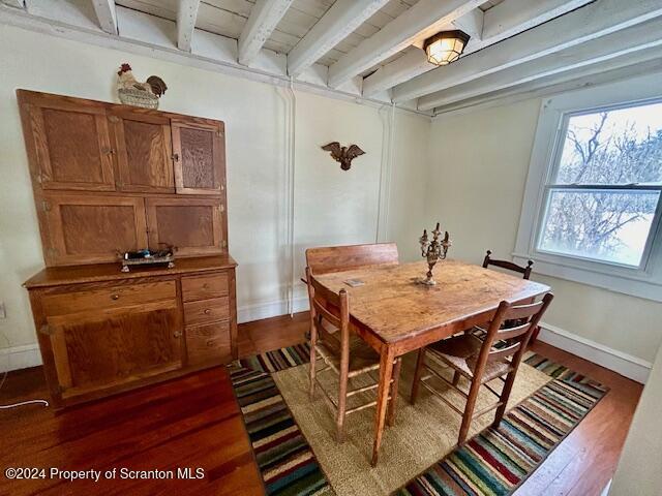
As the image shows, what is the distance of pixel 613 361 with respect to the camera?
2.18 metres

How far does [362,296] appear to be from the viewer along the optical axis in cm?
151

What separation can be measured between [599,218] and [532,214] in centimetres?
47

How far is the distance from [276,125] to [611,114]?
9.19 feet

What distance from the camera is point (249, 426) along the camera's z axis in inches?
61.2

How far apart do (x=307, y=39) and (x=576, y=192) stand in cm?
259

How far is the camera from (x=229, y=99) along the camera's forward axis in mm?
2293

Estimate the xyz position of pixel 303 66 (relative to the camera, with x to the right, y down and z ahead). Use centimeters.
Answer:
(-22, -149, 218)

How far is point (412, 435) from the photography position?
1.54 metres

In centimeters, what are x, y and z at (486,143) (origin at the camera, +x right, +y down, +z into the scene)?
(171, -115, 293)

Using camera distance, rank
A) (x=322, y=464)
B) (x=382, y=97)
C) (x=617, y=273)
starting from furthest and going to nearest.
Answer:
(x=382, y=97) > (x=617, y=273) > (x=322, y=464)

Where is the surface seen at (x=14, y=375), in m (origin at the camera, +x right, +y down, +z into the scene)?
(-2.21, 0.89, 1.86)

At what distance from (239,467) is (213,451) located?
0.59 feet

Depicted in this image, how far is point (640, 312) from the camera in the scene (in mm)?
2055

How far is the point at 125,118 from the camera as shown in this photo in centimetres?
175

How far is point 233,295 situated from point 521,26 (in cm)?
250

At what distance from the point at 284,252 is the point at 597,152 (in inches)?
115

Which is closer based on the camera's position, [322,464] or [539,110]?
[322,464]

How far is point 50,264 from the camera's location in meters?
1.71

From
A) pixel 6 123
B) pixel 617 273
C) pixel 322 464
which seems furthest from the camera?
pixel 617 273

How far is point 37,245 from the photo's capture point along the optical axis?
6.06 ft
